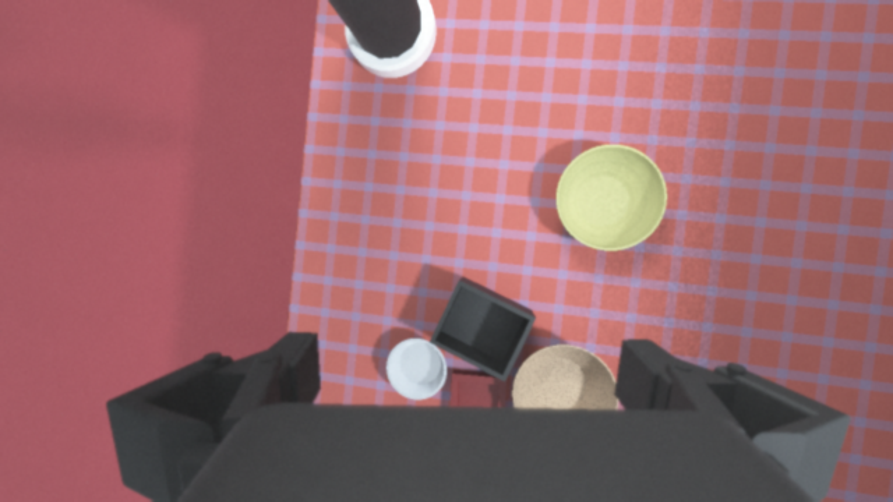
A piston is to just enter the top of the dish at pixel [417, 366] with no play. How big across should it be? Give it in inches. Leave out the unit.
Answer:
2
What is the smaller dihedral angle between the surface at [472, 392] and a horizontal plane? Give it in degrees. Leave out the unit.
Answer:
0
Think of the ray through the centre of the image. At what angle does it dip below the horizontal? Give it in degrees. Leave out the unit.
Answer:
82
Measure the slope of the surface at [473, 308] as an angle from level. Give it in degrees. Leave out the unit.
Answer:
0
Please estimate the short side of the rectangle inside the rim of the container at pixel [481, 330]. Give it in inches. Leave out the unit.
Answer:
2
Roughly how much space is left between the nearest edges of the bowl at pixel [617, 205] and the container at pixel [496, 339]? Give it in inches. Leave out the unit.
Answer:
3
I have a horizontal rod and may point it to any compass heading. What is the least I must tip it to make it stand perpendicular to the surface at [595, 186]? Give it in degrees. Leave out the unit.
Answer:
88
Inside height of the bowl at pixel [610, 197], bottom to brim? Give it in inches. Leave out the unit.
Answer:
1
